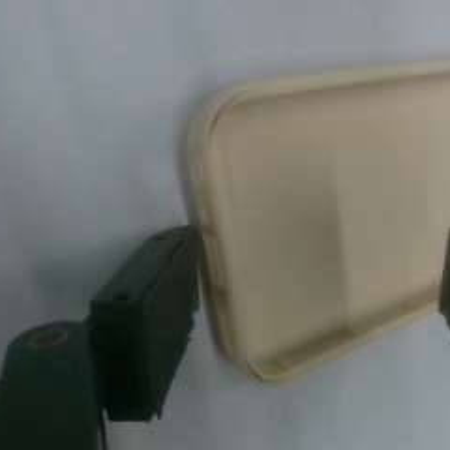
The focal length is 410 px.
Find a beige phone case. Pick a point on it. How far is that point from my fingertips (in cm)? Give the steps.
Where the fingertips would meet: pixel (316, 248), depth ≈ 11.2 cm
Beige phone case: pixel (374, 188), depth ≈ 13.1 cm
Forward = object depth - fingertip depth = 13.1 - 11.2 = 1.9 cm
Right of the fingertips ≈ 2.0 cm
Down from the fingertips ≈ -1.8 cm
Distance = √(forward² + right² + down²) = √(1.9² + 2.0² + (-1.8)²) = 3.3 cm
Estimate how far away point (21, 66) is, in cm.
8.1
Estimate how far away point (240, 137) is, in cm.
10.7
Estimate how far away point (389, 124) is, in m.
0.130
